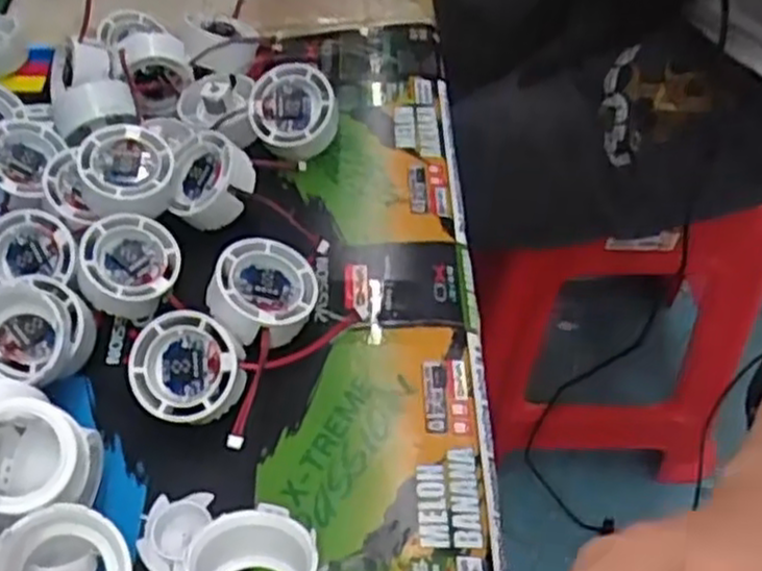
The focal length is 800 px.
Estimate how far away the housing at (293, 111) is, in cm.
51.1
